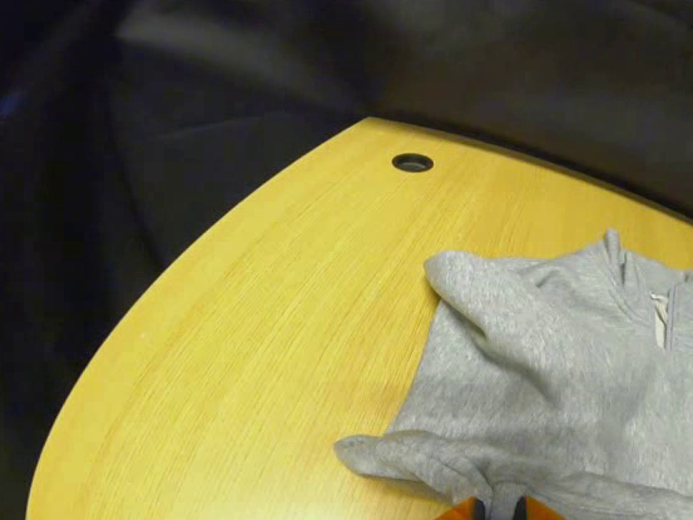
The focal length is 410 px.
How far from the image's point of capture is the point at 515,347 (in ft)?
0.744

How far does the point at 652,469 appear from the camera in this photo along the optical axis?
0.539 feet

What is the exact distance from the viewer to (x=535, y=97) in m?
0.432

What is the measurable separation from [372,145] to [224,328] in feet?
1.198

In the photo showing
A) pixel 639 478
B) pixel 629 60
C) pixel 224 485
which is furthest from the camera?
pixel 629 60

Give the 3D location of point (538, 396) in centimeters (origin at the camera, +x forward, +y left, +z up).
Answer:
(20.8, -11.3, -9.4)

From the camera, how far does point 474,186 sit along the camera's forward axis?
1.560 ft

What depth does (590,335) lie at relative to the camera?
238 mm

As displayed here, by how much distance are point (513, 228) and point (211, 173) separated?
44.3cm

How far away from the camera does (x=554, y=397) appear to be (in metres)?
0.200

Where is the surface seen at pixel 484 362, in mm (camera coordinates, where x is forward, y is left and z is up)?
(244, -89, -77)

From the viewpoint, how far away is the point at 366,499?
0.670 ft

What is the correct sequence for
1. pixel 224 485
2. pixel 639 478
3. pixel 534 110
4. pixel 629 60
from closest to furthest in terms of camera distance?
1. pixel 639 478
2. pixel 224 485
3. pixel 629 60
4. pixel 534 110

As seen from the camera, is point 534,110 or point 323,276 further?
point 534,110

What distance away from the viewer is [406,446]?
0.595 feet

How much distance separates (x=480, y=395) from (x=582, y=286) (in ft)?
0.559

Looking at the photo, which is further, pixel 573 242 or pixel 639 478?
pixel 573 242

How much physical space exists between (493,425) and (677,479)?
0.458 ft

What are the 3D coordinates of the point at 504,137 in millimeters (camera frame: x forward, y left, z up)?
(523, -206, 208)

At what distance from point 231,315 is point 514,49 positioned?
43.1 cm

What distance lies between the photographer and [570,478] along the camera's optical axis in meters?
0.161

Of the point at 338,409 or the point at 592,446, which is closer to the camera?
the point at 592,446

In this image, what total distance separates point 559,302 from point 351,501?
24.2 cm
